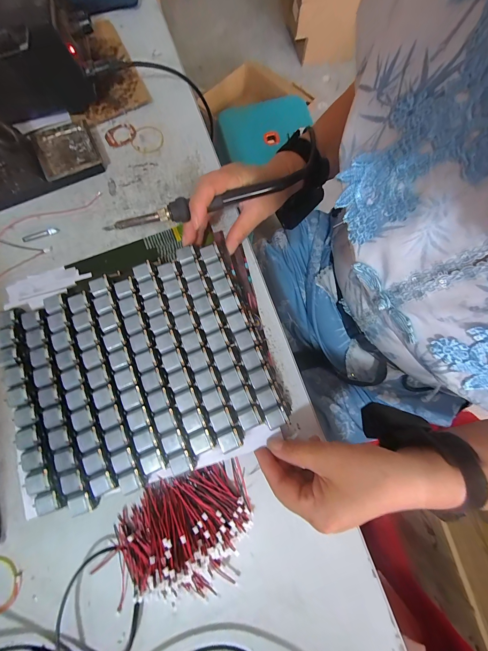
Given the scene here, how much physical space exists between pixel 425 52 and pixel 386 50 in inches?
0.90

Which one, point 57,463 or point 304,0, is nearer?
point 57,463

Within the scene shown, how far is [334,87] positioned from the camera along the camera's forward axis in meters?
1.312

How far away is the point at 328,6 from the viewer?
3.736 feet

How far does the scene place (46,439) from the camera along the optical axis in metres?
0.244

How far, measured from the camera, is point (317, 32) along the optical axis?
1.201 meters

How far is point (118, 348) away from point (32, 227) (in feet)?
0.660

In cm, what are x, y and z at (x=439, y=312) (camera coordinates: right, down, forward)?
(12.7, -0.8, 17.3)

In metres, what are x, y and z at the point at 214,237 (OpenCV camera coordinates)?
(-0.036, -0.107, 0.325)

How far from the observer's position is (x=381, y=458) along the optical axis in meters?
0.206

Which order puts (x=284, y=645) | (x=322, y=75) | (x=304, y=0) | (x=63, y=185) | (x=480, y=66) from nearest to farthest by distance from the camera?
(x=480, y=66) < (x=284, y=645) < (x=63, y=185) < (x=304, y=0) < (x=322, y=75)

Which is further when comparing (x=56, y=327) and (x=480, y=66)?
(x=56, y=327)

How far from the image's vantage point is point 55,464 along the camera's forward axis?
0.787 feet

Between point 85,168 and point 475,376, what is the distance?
0.439 m

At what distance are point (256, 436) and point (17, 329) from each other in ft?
0.843

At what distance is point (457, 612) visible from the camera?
39.1cm

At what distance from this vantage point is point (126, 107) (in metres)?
0.357

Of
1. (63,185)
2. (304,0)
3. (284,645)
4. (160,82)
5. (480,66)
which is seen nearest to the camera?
(480,66)

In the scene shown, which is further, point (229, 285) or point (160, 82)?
point (160, 82)

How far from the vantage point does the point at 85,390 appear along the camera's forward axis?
0.251 metres

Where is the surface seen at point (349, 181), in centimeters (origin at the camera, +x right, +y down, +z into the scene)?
(8.1, -11.0, 20.6)

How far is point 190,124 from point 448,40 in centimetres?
29.7

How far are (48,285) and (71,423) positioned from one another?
0.162 m
